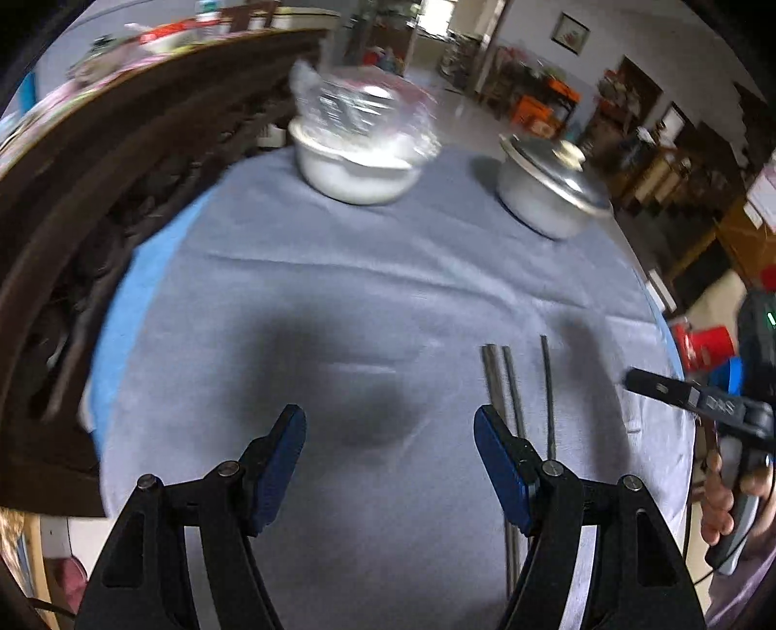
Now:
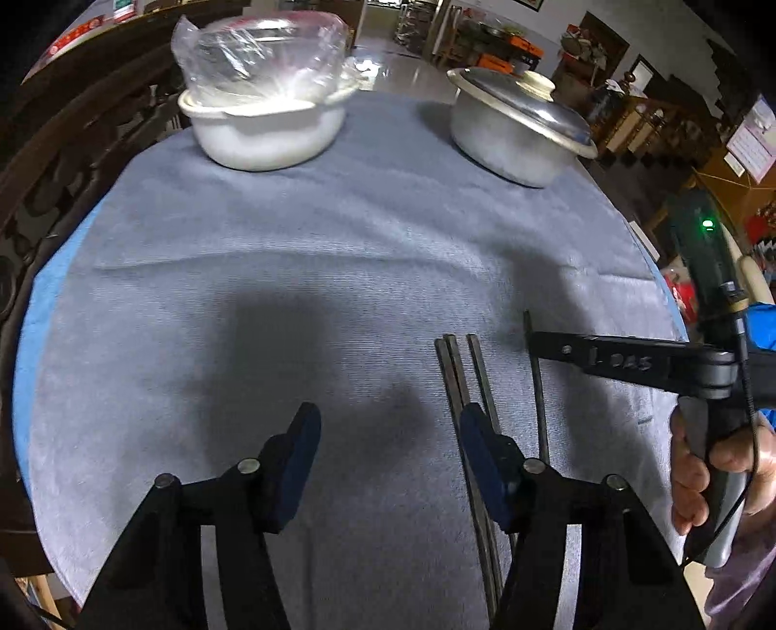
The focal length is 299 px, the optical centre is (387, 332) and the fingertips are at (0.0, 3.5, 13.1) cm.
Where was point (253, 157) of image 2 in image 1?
[351, 193]
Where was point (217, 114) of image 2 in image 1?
[333, 155]
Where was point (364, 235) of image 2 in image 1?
[433, 267]
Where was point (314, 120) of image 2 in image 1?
[404, 174]
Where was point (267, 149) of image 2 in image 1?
[365, 190]
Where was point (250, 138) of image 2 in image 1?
[353, 178]
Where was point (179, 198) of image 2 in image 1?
[282, 211]
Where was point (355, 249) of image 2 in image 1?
[427, 277]
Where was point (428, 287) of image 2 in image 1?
[476, 310]
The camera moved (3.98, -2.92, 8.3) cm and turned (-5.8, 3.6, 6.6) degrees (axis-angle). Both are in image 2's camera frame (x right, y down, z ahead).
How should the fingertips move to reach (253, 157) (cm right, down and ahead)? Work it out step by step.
Match in image 1: (351, 193)
Lens distortion: too large to triangulate
Depth ≈ 22.1 cm
Right of the camera ≈ -12.4 cm
Down from the camera ≈ -16.2 cm
Offset = (right, down, depth) − fingertips = (-12.4, -16.2, 22.1) − (0.0, 3.5, 13.1) = (-12.4, -19.7, 9.0) cm
Would closing now pinch that exact spot? no
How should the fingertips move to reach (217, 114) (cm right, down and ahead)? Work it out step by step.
Match in image 1: (333, 155)
Lens distortion: too large to triangulate
Depth ≈ 16.5 cm
Right of the camera ≈ -14.0 cm
Down from the camera ≈ -17.9 cm
Offset = (right, down, depth) − fingertips = (-14.0, -17.9, 16.5) − (0.0, 3.5, 13.1) = (-14.0, -21.4, 3.4) cm
Would closing now pinch that exact spot? no
